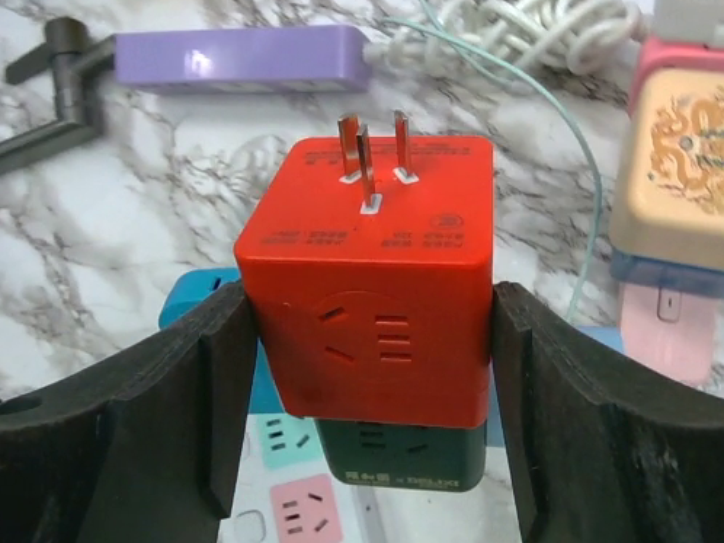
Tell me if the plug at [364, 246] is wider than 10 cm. no
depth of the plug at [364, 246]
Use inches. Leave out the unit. 5.0
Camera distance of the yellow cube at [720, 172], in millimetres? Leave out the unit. 182
